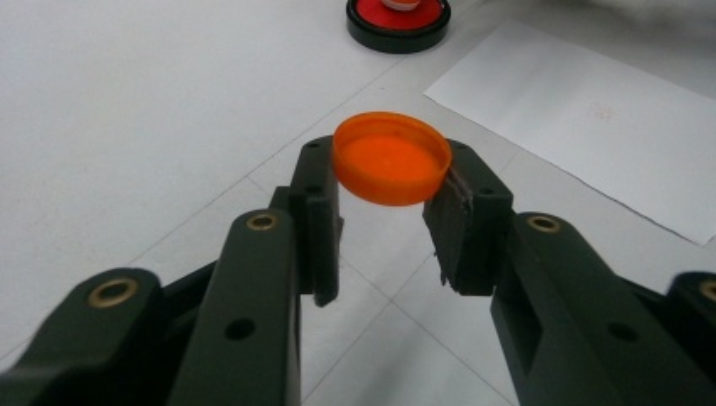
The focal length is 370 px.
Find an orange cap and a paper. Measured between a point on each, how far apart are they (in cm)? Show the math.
Orange cap: pixel (390, 170), depth ≈ 9.9 cm
Paper: pixel (583, 109), depth ≈ 20.4 cm
Difference in the image plane ≈ 12.6 cm
Depth difference = 20.4 - 9.9 = 10.5 cm
Straight-line distance = √(difference in the image plane² + depth difference²) = √(12.6² + 10.5²) = 16.4 cm
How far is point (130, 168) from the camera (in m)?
0.180
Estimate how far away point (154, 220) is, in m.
0.164
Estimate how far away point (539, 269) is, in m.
0.066
